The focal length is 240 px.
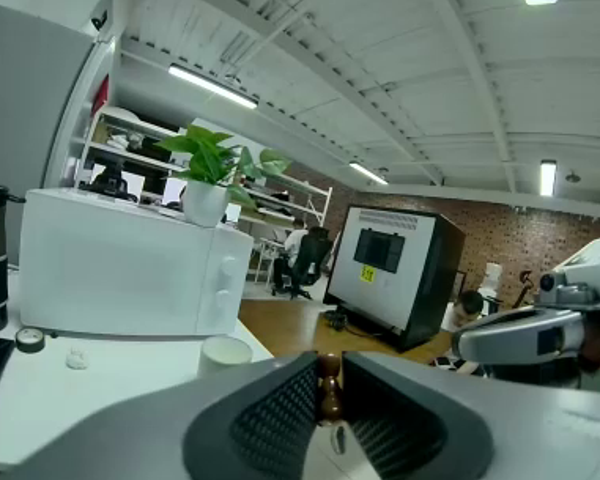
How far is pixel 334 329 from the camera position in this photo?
82.3cm

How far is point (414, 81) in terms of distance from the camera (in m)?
2.134

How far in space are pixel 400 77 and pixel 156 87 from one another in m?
3.459

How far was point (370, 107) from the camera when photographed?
2.886 m

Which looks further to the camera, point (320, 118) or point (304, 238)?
point (320, 118)

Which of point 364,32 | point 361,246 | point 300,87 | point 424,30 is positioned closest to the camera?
point 361,246

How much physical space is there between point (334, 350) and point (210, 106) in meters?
4.169

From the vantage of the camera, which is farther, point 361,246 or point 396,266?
point 361,246

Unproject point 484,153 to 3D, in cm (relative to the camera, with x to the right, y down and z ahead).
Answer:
(282.8, -136.5, 295.1)

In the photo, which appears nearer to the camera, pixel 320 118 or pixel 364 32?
pixel 364 32

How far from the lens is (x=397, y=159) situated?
429.6cm

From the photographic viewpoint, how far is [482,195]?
3807 millimetres

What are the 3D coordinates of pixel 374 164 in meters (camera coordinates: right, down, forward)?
(1.550, -1.612, 4.745)

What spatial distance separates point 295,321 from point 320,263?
264.6 centimetres

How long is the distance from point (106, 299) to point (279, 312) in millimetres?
589

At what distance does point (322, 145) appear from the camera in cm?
442.0

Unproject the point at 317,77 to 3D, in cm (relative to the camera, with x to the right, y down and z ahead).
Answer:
(16.9, -184.0, 238.5)

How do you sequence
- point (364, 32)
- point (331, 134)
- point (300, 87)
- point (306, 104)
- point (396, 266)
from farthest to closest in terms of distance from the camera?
point (331, 134), point (306, 104), point (300, 87), point (364, 32), point (396, 266)

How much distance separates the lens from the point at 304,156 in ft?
14.947

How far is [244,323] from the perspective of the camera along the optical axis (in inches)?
27.57

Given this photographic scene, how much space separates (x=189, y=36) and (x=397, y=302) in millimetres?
3414

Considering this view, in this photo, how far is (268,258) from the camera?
3.603 meters

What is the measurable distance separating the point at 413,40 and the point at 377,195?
357.7 cm
